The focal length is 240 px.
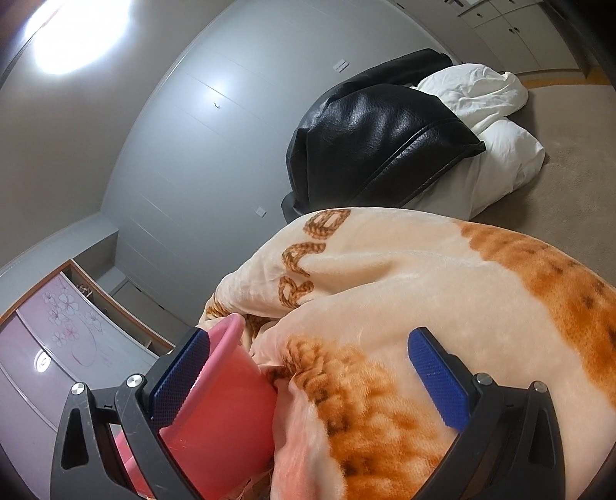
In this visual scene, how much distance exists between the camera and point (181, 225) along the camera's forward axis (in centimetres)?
316.4

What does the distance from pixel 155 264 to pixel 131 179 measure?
1.470 metres

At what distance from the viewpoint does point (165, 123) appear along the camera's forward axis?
2508 mm

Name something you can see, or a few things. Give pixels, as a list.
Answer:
- black leather jacket (377,139)
- white duvet (496,127)
- blanket (423,292)

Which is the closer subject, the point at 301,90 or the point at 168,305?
the point at 301,90

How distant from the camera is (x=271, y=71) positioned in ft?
7.578

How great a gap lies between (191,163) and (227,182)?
60.9 cm

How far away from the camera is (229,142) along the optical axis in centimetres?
270.9

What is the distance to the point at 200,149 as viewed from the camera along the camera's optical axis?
272.2cm

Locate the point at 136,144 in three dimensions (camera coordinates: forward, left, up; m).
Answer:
(2.581, 2.566, 1.834)

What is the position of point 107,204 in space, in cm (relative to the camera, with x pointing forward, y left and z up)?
(292.7, 337.9, 105.0)

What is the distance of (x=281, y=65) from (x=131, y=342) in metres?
3.915

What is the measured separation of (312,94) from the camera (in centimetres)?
246.8

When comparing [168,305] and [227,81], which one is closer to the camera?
[227,81]

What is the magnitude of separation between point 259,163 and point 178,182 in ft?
3.948

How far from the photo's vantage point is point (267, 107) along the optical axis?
2.533 m

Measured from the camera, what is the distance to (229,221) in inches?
124.63
